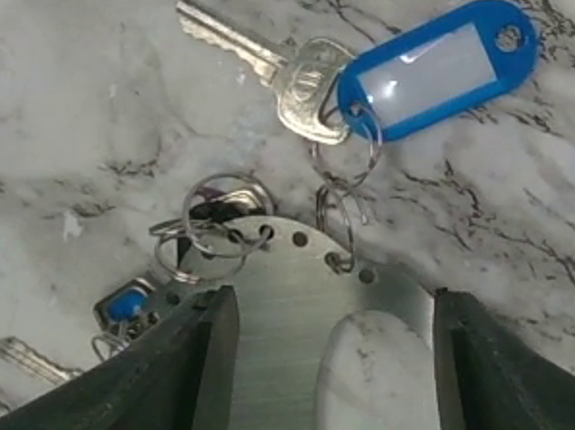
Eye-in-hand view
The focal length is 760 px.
Suppose a fan blew on the blue key tag located at (477, 53) from the side that faces away from the centre of the picture. Which way would it get pushed, right or left?
left
Which way in the image should the blue key tag located at (477, 53) be dragged so it ends up nearer the silver key located at (301, 76), left or right?
left
